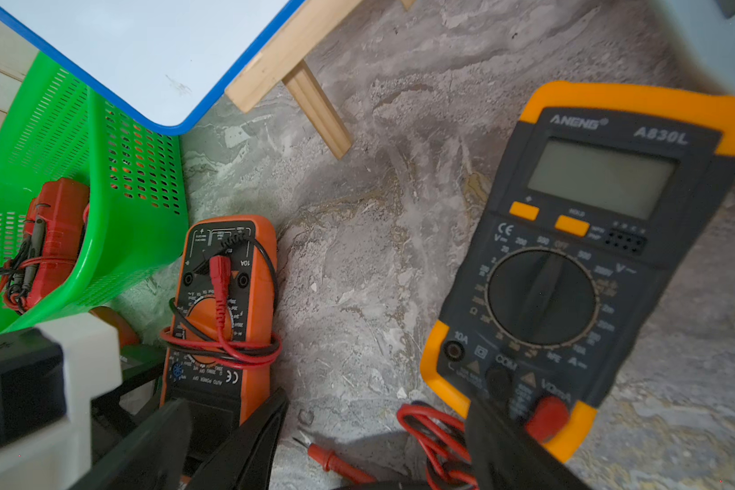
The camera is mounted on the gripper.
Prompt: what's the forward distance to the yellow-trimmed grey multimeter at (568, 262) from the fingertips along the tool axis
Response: That'd be 4.3 cm.

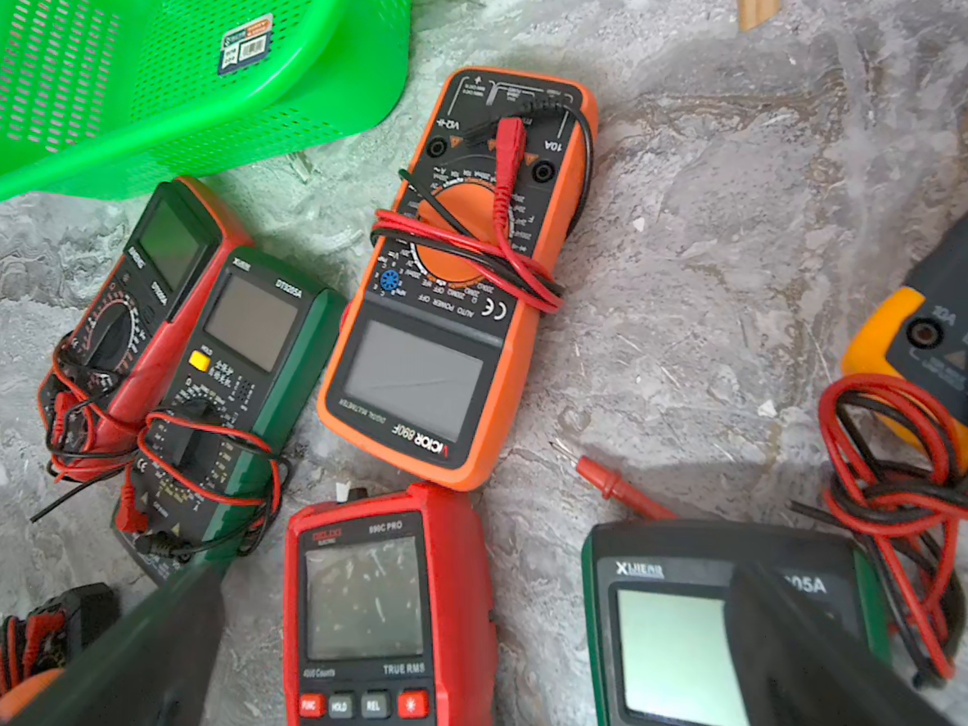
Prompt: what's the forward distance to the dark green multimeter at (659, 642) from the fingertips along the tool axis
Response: That'd be 5.1 cm.

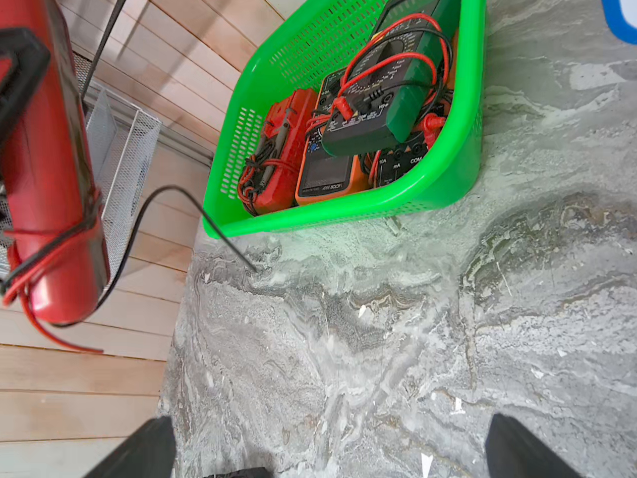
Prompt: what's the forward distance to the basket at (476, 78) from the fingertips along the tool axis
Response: That'd be 16.7 cm.

